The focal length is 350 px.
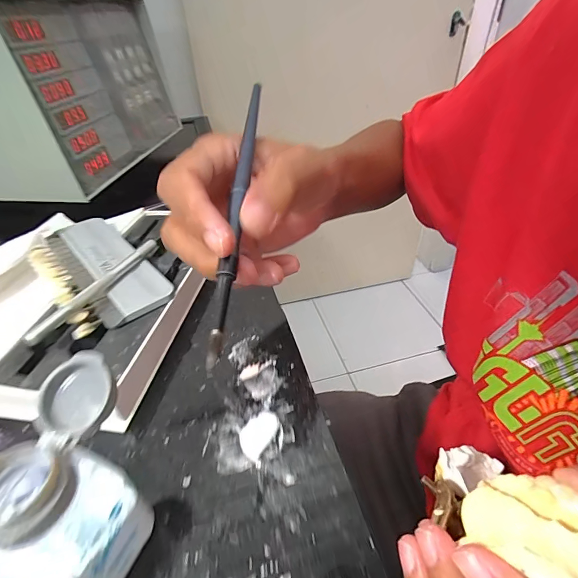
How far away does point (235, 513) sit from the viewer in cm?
16.2

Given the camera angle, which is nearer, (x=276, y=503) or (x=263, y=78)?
(x=276, y=503)

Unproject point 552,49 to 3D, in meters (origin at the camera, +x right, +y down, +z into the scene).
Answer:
(0.155, -0.140, 0.205)

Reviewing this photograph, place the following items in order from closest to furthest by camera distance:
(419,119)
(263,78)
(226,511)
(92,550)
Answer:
(92,550) → (226,511) → (419,119) → (263,78)

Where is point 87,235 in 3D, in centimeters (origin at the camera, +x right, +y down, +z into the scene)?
(-17.2, -4.6, 29.9)

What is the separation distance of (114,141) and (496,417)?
21.30 inches

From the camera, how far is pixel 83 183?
1.354 feet

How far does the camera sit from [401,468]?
0.36 metres

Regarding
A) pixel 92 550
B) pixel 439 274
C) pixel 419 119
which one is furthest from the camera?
pixel 439 274

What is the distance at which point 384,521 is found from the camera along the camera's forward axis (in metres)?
0.32

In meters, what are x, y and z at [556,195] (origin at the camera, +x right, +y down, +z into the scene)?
(0.162, -0.057, 0.211)

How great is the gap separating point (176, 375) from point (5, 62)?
346 mm

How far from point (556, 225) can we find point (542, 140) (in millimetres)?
53

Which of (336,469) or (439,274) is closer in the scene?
(336,469)

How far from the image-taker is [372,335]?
1.52 metres

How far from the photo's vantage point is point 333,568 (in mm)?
145

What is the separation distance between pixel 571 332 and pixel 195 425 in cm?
23.7

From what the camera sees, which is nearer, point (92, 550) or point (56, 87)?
point (92, 550)

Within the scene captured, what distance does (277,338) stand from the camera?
0.24m

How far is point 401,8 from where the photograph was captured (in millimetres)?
853

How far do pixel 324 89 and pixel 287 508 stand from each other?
43.84 inches

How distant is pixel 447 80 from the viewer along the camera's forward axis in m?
1.10

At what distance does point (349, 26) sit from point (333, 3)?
0.08 meters
